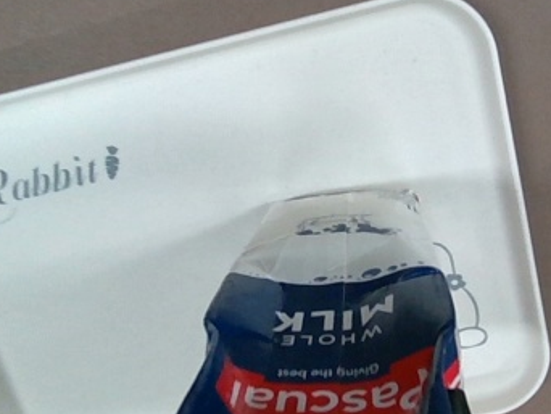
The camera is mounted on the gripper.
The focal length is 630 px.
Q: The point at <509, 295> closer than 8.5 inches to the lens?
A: no
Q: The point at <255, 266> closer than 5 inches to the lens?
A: no
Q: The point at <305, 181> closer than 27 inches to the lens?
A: yes
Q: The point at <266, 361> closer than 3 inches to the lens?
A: no
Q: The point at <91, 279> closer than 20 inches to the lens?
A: yes
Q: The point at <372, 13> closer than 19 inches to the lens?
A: yes
